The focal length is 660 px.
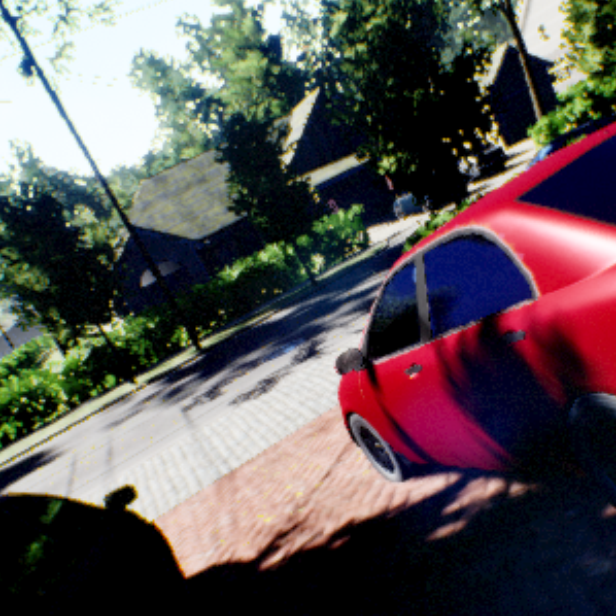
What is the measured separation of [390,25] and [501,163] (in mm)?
18597

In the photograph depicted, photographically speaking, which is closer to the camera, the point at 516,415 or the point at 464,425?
the point at 516,415

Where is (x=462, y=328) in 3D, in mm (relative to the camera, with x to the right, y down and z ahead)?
(802, 109, 3309)

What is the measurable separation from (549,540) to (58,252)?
66.0ft

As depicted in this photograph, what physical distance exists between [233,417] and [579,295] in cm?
1101

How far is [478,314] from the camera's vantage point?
315cm

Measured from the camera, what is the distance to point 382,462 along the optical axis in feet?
17.8

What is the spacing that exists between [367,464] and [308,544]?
4.74 feet

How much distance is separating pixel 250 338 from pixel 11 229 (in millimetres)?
7972

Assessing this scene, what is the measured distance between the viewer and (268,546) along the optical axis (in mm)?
5669

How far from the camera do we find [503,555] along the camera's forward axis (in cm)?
312

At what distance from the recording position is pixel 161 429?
594 inches

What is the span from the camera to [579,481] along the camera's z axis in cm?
336

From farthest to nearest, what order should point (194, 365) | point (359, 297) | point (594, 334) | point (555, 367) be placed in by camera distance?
point (194, 365) > point (359, 297) > point (555, 367) > point (594, 334)

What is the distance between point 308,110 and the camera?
37.9 meters

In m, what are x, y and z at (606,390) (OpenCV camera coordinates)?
(1.14, 0.31, 2.38)

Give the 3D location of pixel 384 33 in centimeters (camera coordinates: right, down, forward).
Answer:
(159, -545, 1339)

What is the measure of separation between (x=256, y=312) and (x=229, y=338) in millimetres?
2745

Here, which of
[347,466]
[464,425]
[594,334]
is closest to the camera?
[594,334]

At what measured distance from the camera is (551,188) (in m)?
2.78

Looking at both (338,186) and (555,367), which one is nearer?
(555,367)

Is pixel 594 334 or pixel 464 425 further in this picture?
pixel 464 425

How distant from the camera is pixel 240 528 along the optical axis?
6820 millimetres
